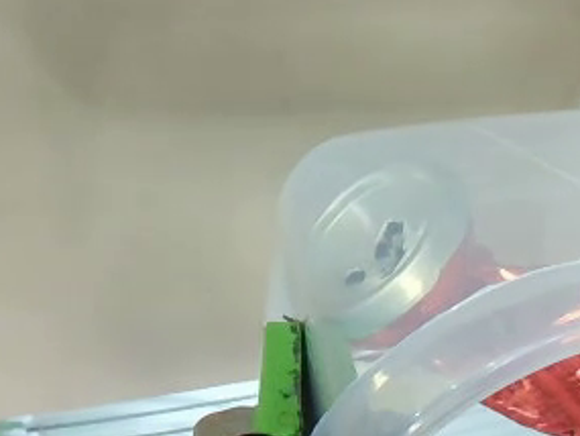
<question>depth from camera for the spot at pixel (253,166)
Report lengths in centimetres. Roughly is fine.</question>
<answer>35 cm</answer>
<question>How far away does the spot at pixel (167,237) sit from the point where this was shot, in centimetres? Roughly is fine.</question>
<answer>36 cm</answer>
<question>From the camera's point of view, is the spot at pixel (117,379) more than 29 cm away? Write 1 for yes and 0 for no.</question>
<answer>1</answer>
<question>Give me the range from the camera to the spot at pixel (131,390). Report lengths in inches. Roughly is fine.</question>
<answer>16 in</answer>
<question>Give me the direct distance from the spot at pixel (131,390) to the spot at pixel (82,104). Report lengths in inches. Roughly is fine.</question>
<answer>7 in</answer>
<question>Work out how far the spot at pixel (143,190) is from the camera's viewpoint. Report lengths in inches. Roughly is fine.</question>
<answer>13 in</answer>
